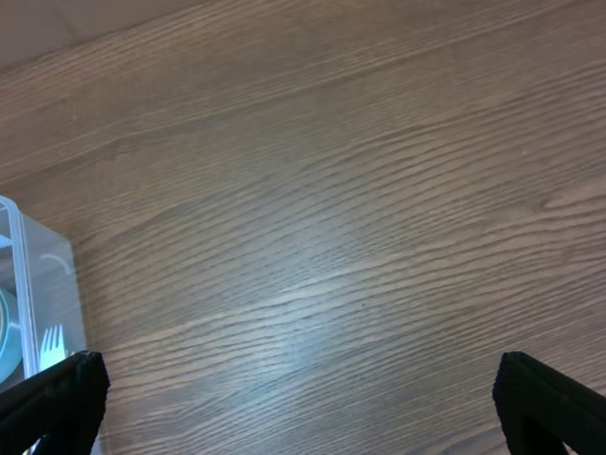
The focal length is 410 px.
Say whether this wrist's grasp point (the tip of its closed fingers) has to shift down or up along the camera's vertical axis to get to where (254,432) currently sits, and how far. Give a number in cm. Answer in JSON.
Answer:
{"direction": "down", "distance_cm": 14.6}

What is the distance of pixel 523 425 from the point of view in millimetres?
85

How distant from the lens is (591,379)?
353mm

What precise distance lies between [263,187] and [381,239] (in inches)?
5.20

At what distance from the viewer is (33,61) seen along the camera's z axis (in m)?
0.50

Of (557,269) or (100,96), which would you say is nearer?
(557,269)

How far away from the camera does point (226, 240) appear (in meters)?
0.41

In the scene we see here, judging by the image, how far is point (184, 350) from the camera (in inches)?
15.07

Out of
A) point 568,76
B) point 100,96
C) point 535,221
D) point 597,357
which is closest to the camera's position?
point 597,357

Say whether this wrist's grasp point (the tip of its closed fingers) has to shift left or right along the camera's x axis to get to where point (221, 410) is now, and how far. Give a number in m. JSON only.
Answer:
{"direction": "left", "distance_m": 0.071}

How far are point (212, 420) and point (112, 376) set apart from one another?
0.10 meters

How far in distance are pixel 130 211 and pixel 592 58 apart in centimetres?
52.4

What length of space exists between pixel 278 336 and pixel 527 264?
242mm

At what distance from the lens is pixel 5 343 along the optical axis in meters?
0.34

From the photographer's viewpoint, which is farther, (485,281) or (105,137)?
(105,137)

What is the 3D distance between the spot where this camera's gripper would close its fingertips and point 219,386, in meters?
0.31

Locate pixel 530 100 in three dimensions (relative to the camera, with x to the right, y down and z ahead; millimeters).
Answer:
(242, -135, 436)

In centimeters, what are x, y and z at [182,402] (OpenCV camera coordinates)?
(-11.0, 15.9, 36.9)

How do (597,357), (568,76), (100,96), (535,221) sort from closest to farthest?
(597,357) < (535,221) < (568,76) < (100,96)

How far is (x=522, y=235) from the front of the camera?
394 mm

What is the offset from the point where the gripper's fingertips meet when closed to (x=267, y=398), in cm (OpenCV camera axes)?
(-3.0, 11.9, 27.1)

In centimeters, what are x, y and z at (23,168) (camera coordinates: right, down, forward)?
(-31.7, -6.7, 45.3)

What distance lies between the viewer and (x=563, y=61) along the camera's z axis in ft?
1.47

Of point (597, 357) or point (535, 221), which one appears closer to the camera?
point (597, 357)

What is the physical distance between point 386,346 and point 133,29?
475mm

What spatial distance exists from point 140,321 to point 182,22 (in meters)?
0.36

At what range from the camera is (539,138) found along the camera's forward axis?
42.2cm
